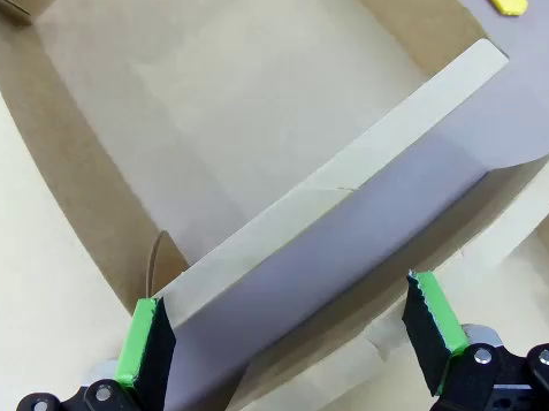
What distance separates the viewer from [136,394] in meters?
0.097

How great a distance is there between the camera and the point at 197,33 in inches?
9.68

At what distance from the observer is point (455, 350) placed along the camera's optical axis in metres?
0.100

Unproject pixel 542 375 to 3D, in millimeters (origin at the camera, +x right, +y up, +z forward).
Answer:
(68, -44, 84)

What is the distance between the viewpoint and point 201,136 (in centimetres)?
24.5

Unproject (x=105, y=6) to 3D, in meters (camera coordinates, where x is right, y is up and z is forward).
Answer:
(-0.118, 0.138, 0.252)

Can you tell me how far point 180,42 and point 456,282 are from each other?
210 millimetres

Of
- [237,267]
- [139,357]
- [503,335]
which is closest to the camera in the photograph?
[139,357]

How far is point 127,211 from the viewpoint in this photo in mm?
224

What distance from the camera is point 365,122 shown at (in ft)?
0.774

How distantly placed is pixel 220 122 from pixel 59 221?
0.116 meters

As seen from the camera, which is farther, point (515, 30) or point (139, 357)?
point (515, 30)

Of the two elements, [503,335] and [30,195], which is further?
[503,335]

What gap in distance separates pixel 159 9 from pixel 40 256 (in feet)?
0.581

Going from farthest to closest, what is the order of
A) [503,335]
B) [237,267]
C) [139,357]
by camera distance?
[503,335] > [237,267] > [139,357]

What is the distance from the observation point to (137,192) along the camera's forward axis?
24.8cm

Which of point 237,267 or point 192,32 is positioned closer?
point 237,267

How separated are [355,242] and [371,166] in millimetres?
93

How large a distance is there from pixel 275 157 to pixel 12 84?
154mm

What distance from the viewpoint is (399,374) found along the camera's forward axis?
9.05 inches

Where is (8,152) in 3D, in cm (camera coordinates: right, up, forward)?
(-12.3, 2.3, 16.5)

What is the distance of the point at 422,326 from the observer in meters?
0.122

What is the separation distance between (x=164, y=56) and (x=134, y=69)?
0.022 metres
